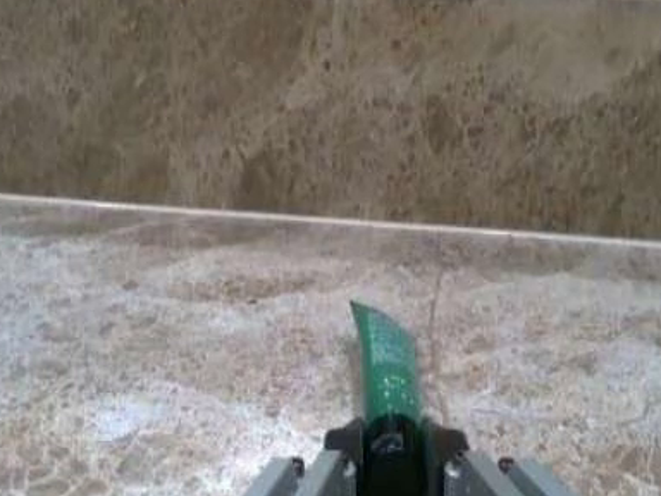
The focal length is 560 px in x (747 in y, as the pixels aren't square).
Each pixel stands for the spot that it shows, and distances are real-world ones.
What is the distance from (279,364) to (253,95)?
0.557ft

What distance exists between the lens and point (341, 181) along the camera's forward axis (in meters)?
0.399

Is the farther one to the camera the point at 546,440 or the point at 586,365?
the point at 586,365

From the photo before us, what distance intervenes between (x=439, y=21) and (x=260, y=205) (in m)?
0.158

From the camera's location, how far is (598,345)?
285 millimetres

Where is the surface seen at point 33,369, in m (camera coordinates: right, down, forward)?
(-0.142, 0.044, 0.276)

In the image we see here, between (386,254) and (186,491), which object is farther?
(386,254)

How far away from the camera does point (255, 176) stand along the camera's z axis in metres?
0.409

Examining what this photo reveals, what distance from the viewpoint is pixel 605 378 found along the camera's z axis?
265 mm

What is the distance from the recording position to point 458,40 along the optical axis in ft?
1.182

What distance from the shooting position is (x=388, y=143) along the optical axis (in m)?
0.386

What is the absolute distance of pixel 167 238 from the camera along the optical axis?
38.7 cm

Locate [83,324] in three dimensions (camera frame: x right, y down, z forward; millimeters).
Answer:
(-131, 31, 307)

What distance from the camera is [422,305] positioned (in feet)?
1.044

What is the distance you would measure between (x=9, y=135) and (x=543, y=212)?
0.392 meters

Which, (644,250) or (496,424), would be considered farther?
(644,250)

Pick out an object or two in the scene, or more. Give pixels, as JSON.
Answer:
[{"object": "dark green strip", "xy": [384, 360]}]

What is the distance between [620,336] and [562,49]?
5.69 inches
